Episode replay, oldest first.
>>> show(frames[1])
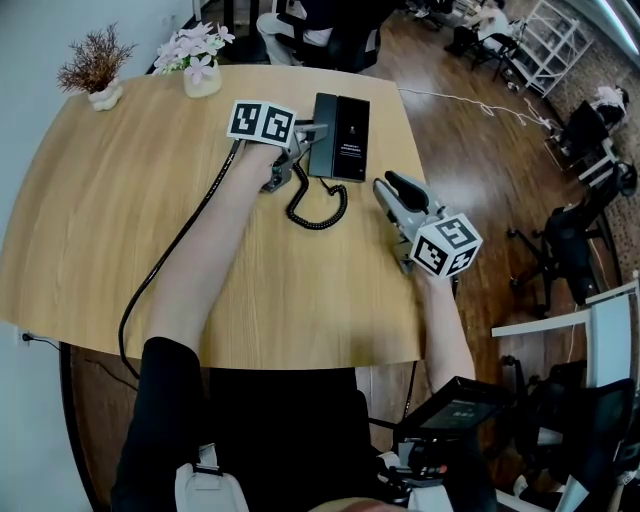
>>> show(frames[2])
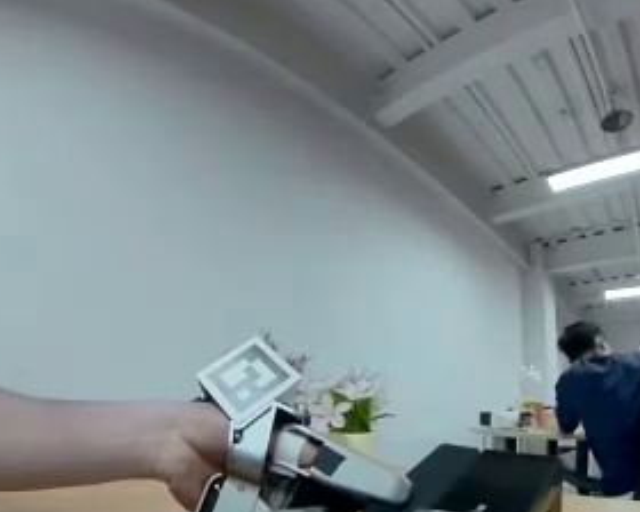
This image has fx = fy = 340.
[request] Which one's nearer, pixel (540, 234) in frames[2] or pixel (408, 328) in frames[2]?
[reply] It looks like pixel (408, 328) in frames[2] is nearer.
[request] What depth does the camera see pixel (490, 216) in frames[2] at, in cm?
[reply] About 326 centimeters.
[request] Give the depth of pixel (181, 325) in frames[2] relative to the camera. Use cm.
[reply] About 136 centimeters from the camera.
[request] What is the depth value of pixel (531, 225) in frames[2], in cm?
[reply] About 376 centimeters from the camera.
